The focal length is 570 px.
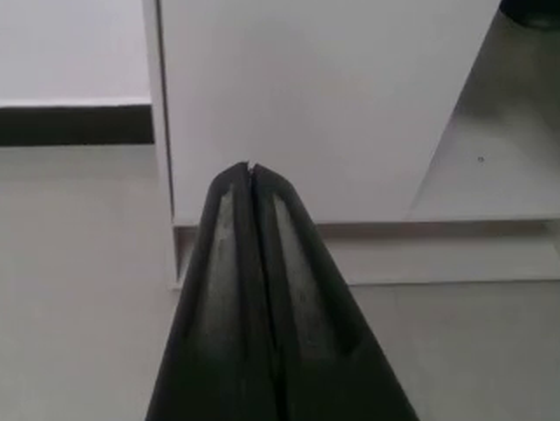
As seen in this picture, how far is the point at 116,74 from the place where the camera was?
0.600 metres

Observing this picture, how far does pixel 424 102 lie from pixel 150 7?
196 mm

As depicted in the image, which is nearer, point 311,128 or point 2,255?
point 311,128

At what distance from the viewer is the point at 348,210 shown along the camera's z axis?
0.485 m

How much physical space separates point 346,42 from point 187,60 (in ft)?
0.325

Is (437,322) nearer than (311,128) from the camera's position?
No

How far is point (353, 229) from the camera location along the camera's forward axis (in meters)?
0.610

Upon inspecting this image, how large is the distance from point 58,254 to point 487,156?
43.0 centimetres

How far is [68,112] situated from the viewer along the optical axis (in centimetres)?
61.7

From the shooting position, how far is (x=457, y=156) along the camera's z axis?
0.551 m

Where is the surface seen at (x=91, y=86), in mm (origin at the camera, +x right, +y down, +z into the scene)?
(-210, -138, 606)

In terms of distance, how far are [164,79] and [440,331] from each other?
1.213 feet

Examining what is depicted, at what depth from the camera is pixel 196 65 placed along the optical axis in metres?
0.355

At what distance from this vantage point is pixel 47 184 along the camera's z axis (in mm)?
612

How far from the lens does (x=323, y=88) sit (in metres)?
0.383

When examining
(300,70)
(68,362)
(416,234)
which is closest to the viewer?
(300,70)

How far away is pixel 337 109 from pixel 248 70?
0.071 meters

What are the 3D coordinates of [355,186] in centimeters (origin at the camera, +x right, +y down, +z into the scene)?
(5.7, -1.9, 46.2)

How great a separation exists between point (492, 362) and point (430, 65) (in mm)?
312

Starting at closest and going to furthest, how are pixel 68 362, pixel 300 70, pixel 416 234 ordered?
pixel 300 70 → pixel 68 362 → pixel 416 234

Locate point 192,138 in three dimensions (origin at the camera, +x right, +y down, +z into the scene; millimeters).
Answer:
(-63, -51, 401)

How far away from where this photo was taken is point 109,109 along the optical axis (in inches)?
24.51
